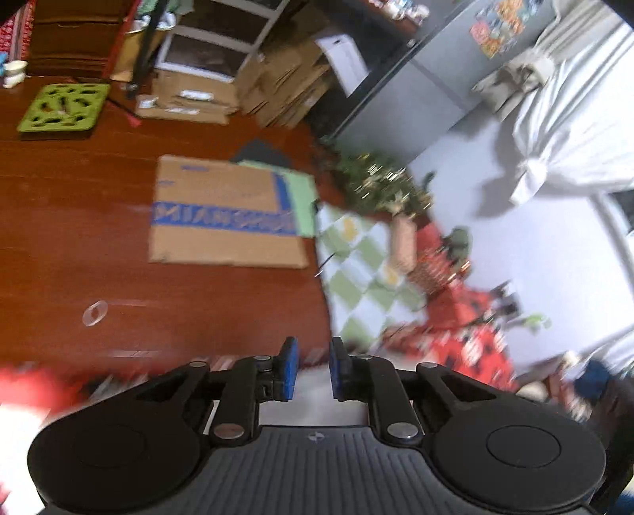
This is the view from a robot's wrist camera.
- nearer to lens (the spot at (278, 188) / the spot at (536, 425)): spot at (536, 425)
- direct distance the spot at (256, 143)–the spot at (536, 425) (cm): 121.6
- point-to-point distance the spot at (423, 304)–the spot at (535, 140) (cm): 91.1
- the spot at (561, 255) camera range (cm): 92.8
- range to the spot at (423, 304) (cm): 120.5
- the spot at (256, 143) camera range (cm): 108.4
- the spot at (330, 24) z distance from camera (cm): 89.0
